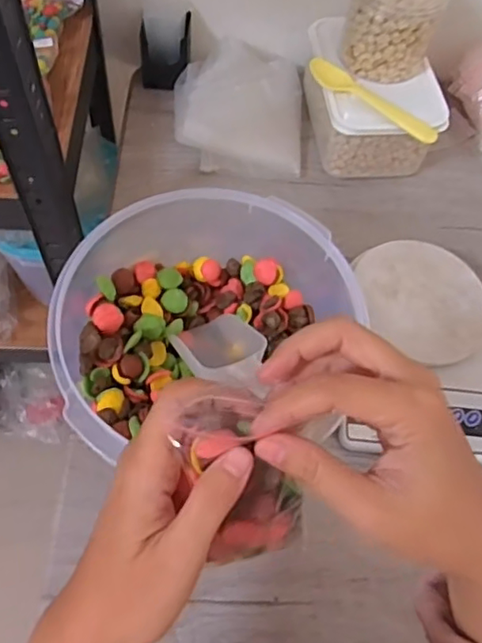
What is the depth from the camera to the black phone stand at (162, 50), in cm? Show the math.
Edge pixels: (162, 18), (162, 90)
True span across the line of sight ≈ 9.2 cm
Apparent span = 90 − 18 = 72 px
Focal length ≈ 590 px
Depth = focal length × true span ÷ apparent span = 590 × 9.2 ÷ 72 = 75.4 cm
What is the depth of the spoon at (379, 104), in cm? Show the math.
Edge pixels: (308, 65), (438, 137)
True span across the line of sight ≈ 15.8 cm
Apparent span = √((438 − 308)² + (137 − 65)²) = 149 px
Depth = focal length × true span ÷ apparent span = 590 × 15.8 ÷ 149 = 62.6 cm
